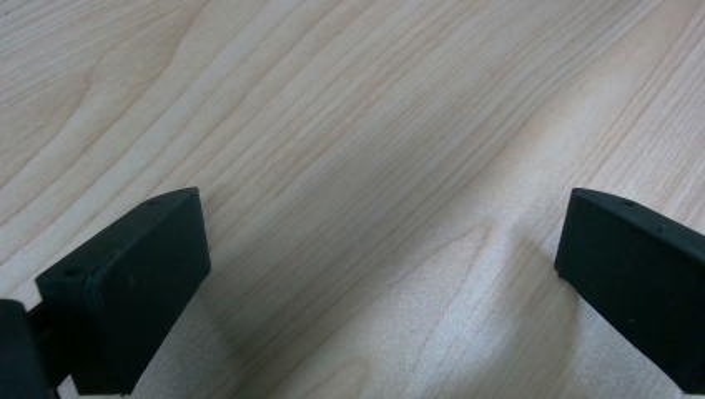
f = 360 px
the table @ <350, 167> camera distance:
4.9 in.
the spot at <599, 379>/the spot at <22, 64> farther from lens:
The spot at <22, 64>.
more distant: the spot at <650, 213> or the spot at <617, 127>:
The spot at <617, 127>.
